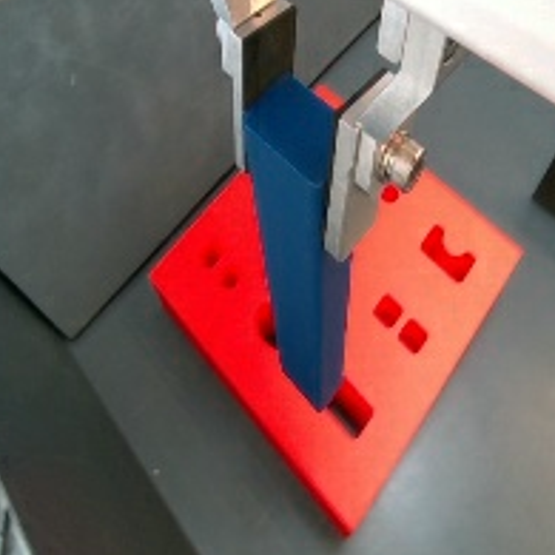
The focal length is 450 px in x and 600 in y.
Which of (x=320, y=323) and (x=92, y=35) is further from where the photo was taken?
(x=92, y=35)

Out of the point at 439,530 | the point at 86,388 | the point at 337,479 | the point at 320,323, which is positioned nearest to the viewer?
the point at 320,323

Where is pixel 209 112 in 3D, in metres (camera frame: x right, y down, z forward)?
(-0.071, -0.128, 0.460)

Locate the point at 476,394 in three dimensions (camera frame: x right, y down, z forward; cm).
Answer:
(17.3, 7.6, 38.6)

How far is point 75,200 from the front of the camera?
0.405 meters

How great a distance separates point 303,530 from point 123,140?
1.006 ft

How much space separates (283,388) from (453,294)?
5.99 inches

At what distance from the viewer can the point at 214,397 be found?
39.7cm

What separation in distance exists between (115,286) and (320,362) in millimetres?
290

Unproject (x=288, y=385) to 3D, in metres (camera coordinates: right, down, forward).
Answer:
(0.009, 0.063, 0.347)

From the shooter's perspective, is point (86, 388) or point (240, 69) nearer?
point (240, 69)

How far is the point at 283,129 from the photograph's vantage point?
0.442 ft

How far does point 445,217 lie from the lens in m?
0.394

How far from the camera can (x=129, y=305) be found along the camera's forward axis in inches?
17.07

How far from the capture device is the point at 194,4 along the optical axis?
44.0 centimetres

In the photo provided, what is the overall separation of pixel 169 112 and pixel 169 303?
0.500ft

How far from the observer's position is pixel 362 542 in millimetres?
349

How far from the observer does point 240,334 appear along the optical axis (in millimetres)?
364

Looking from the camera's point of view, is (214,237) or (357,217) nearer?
(357,217)

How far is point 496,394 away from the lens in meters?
0.386

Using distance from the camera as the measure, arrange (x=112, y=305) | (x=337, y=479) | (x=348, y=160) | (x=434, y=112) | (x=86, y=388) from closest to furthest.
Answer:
(x=348, y=160)
(x=337, y=479)
(x=86, y=388)
(x=112, y=305)
(x=434, y=112)

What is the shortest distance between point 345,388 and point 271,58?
0.257 metres

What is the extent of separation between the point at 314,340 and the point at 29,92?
0.326 m
